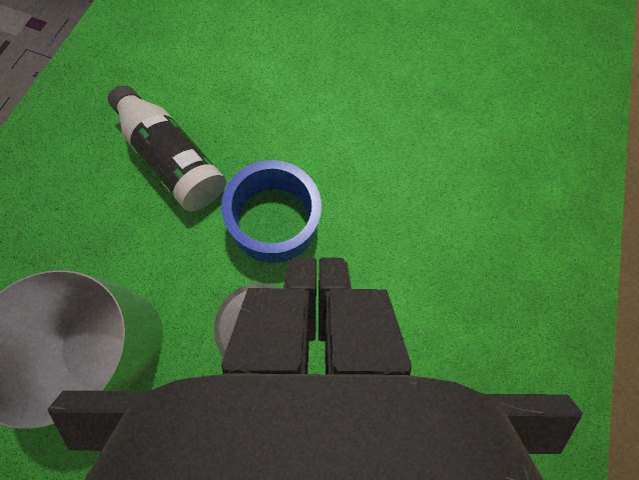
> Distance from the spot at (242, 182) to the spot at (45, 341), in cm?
22.2
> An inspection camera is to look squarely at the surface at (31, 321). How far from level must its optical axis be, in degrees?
4
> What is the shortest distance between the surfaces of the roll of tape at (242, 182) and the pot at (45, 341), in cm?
9.5
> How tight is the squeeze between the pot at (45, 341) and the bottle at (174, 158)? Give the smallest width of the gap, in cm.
9.0
